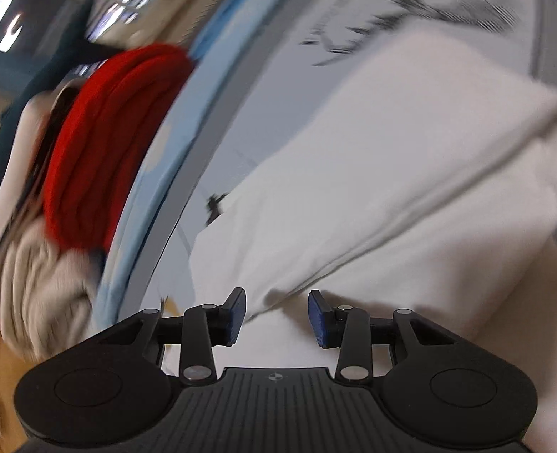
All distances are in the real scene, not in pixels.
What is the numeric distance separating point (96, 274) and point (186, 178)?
47.8cm

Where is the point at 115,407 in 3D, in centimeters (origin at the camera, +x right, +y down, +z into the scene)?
(-3.4, 3.8, 3.8)

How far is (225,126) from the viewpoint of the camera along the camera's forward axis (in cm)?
36.5

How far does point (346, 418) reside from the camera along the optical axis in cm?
4.2

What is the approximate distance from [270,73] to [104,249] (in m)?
0.643

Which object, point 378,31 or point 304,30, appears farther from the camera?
point 304,30

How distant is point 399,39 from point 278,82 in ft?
0.531

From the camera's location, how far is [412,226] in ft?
0.442

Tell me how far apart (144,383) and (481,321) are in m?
0.154

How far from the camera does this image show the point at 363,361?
0.202ft

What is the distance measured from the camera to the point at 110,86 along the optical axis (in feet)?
1.444

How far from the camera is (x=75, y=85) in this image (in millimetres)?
483

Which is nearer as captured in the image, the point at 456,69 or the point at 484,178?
the point at 484,178

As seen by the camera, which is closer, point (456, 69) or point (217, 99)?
point (456, 69)

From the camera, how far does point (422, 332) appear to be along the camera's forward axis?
0.075m

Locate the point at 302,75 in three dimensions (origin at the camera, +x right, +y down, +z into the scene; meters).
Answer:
(0.028, -0.175, 0.275)

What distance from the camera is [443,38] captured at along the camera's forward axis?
157mm

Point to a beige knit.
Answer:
(36,293)
